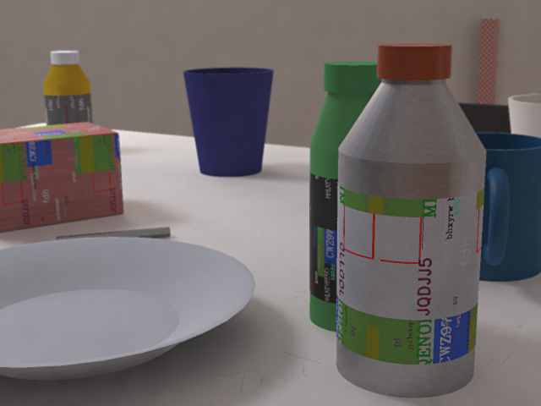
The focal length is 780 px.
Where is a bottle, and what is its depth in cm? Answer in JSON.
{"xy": [67, 90], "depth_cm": 85.8}
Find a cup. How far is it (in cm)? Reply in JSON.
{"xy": [229, 118], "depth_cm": 73.3}
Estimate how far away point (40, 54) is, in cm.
309.1
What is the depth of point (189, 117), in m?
3.295
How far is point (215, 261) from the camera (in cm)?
43.6
